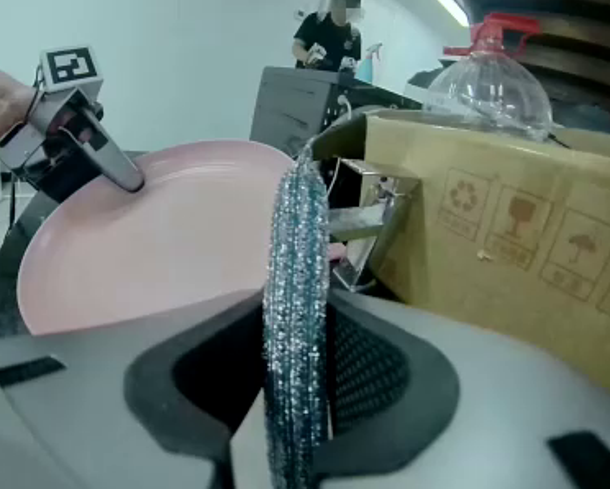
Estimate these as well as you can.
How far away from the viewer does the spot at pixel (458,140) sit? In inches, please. Depth: 8.6 inches.
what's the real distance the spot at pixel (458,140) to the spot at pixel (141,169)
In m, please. I'd say 0.359 meters.
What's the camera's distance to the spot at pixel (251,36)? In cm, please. Around 160.9 centimeters.
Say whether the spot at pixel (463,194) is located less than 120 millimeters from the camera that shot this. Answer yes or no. no
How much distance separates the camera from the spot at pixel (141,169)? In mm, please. I'd say 252 millimeters.
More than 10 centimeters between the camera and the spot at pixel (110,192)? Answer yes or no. yes
